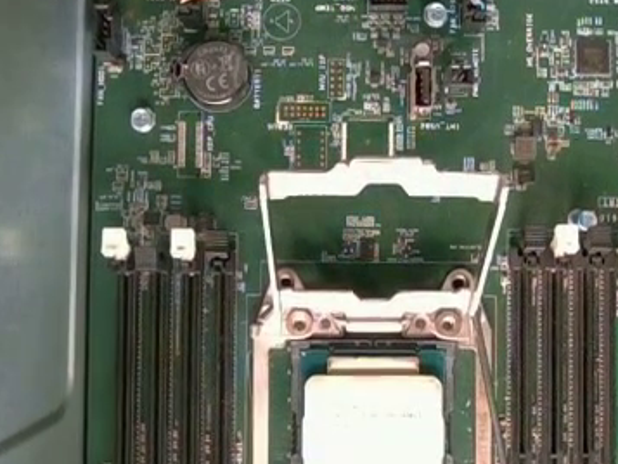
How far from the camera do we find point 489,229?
17.9 centimetres

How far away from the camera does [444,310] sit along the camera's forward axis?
0.688 feet

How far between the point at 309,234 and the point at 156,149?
5.6 cm

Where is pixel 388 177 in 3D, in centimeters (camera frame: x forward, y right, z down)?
(16.5, 1.9, -1.3)

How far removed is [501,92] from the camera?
22.0cm

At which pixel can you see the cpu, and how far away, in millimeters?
(374,440), 208 millimeters

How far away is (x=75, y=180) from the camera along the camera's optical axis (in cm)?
21.9

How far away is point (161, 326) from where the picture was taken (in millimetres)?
218

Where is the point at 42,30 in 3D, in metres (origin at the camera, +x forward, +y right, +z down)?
(0.196, -0.075, -0.057)

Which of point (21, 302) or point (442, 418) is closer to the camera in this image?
point (21, 302)

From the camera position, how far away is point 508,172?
0.219 m

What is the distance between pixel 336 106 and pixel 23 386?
123 mm

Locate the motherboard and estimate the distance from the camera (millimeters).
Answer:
[317,83], 223 millimeters

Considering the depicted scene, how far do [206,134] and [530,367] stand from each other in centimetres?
12.8

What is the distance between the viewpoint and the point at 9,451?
0.580 feet

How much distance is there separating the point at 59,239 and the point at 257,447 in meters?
0.088

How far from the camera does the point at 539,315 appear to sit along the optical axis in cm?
21.2

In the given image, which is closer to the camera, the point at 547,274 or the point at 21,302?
the point at 21,302
